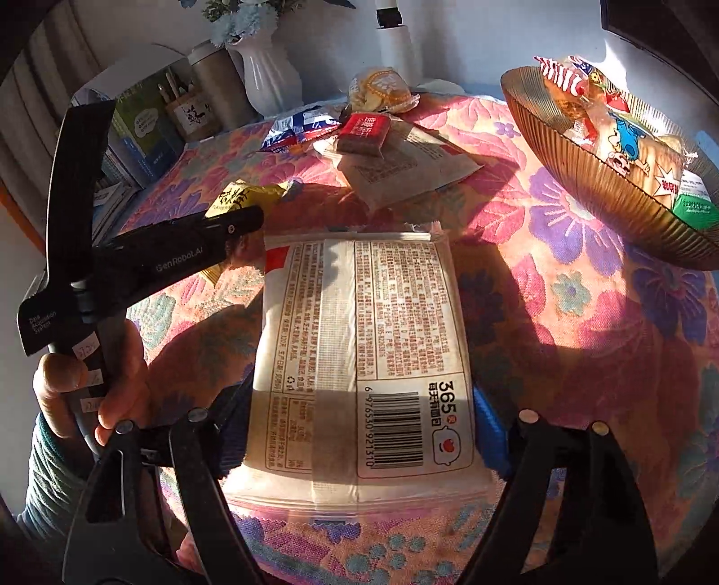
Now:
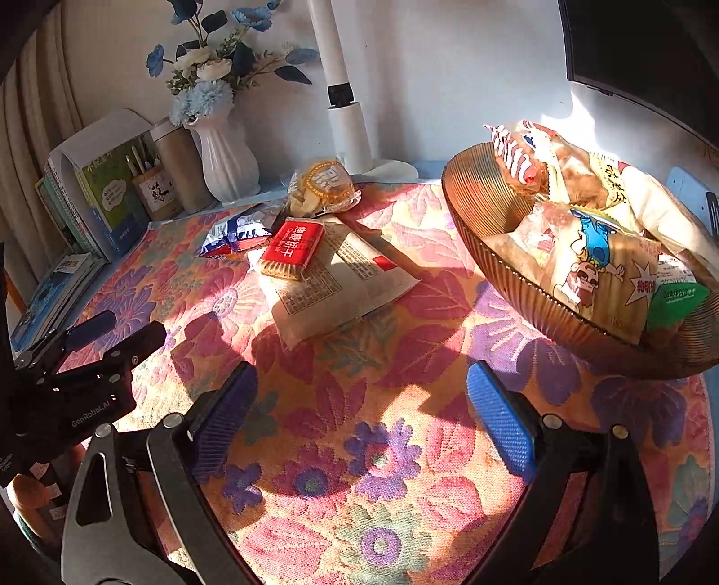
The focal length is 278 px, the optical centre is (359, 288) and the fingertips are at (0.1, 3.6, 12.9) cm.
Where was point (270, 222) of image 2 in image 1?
[336, 115]
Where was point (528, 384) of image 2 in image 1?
[581, 255]
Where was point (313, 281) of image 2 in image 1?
[388, 158]
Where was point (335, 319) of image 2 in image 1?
[413, 188]
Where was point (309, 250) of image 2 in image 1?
[383, 133]
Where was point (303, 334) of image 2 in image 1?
[384, 200]
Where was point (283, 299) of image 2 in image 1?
[361, 171]
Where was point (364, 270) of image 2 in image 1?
[434, 153]
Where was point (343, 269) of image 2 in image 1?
[415, 151]
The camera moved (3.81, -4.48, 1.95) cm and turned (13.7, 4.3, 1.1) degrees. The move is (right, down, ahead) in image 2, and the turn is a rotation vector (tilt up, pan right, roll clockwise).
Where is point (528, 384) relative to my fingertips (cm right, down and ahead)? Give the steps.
Match in image 1: (581, 255)
Lens distortion: too large to triangulate
Depth ≈ 13.3 cm
Right of the camera ≈ 9.8 cm
Down from the camera ≈ 5.5 cm
Offset = (right, down, depth) − fingertips = (9.8, 5.5, 13.3) − (0.1, 3.6, 12.9) = (9.7, 1.9, 0.4) cm
Is that point where the fingertips would close? no
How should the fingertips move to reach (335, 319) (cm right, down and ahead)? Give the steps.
Match in image 1: (413, 188)
Lens distortion: too large to triangulate
Depth ≈ 18.2 cm
Right of the camera = (x − centre x) × depth / focal length = (335 − 359) × 18.2 / 278 = -1.6 cm
Down from the camera = (y − centre y) × depth / focal length = (319 − 288) × 18.2 / 278 = 2.0 cm
Offset = (right, down, depth) − fingertips = (-1.6, 2.0, 18.2) − (0.1, 3.6, 12.9) = (-1.7, -1.6, 5.3) cm
Is that point where the fingertips would close? no
